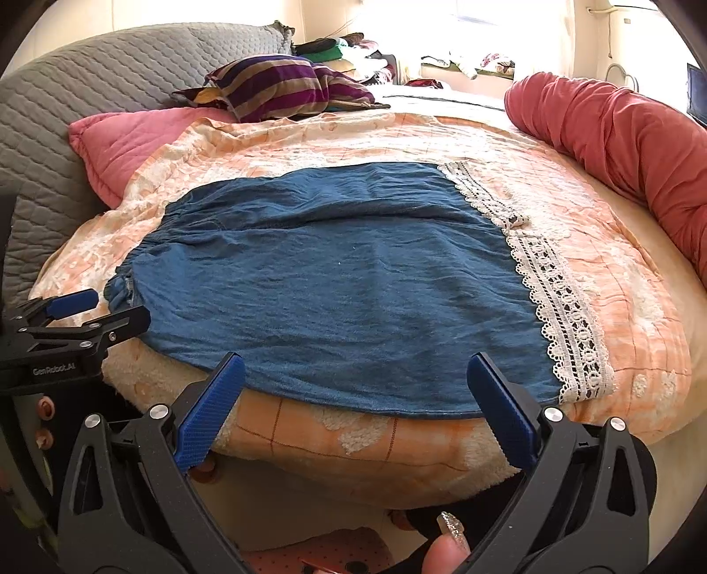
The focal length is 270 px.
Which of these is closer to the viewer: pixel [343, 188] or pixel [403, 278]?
pixel [403, 278]
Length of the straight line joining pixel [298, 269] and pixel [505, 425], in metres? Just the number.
0.210
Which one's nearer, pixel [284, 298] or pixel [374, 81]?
pixel [284, 298]
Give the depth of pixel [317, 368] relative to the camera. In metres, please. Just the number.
0.175
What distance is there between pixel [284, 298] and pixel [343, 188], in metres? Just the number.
0.215
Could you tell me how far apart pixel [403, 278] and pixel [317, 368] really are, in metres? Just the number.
0.102
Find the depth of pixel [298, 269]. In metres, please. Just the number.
0.245
